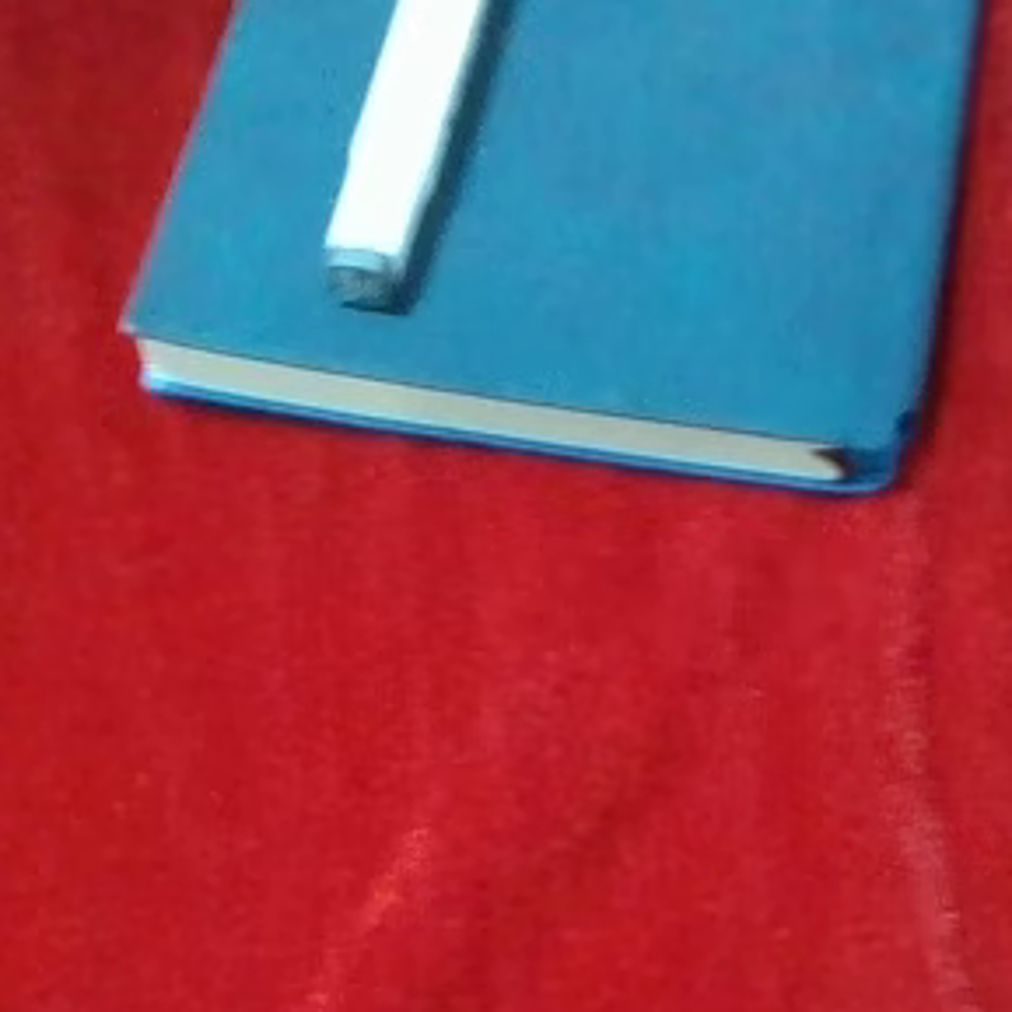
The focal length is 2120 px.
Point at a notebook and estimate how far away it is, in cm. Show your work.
Position in the image: (684, 243)
Edge pixels: (188, 146), (945, 240)
Apparent size = √((945 - 188)² + (240 - 146)²) = 763 px
True size ≈ 15.7 cm
Depth = focal length × true size / apparent size = 2120 × 15.7 / 763 = 43.6 cm
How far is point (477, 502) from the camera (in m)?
0.424
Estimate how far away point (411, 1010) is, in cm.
37.5
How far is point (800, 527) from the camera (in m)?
0.419
